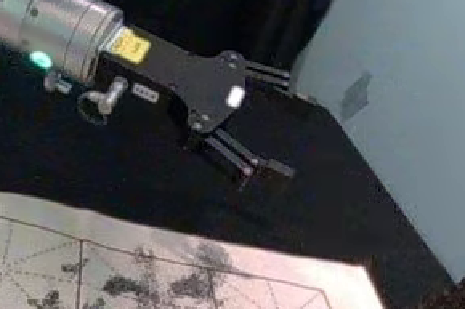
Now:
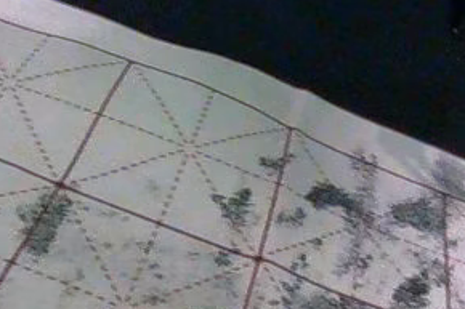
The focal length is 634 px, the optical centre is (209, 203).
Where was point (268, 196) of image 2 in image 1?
[73, 293]
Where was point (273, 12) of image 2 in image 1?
[50, 153]
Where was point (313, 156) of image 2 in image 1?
[103, 257]
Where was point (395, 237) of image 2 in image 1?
[177, 306]
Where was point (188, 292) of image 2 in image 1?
out of view
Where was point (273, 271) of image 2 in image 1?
out of view
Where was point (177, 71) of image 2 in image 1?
out of view
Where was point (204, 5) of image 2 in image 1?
out of view
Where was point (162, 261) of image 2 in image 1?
out of view
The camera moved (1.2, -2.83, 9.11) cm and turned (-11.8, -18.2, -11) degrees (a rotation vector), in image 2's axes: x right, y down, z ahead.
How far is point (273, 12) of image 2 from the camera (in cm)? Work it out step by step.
Match in image 1: (50, 153)
Lens distortion: small
Without the rotation = (50, 153) rotated by (11.8, 18.2, 11) degrees = (277, 9)
Parallax in x = 277 - 273 = 4 px, too small to triangulate
Depth: about 44.1 cm
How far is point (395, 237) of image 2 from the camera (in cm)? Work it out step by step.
Match in image 1: (177, 306)
Lens distortion: small
Without the rotation = (177, 306) rotated by (11.8, 18.2, 11) degrees = (374, 187)
Parallax in y = 187 - 237 = -50 px
Pixels from centre = 187 - 203 = -16 px
Depth = (focal length * move down - pixels from centre * move ahead) / parallax = (634 * (-2.83) - (-16) * 9.11) / (-50) = (-1794.22 - (-145.76)) / (-50) = -1648.46 / (-50) = 33.0 cm
